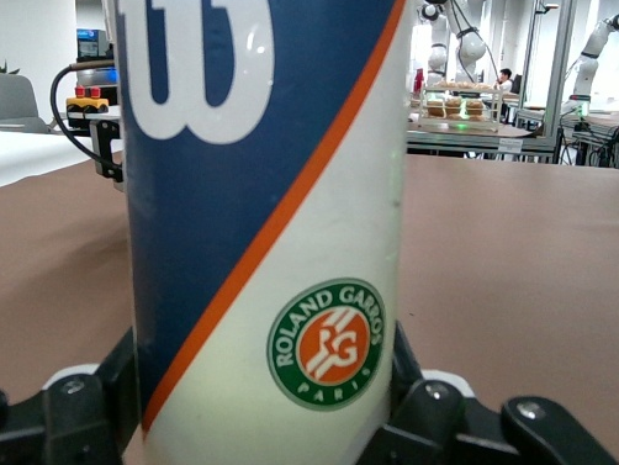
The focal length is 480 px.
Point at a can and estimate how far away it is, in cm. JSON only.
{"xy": [270, 183], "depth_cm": 9.1}
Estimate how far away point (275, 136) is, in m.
0.09
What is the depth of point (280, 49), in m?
0.09
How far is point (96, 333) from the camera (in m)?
0.32
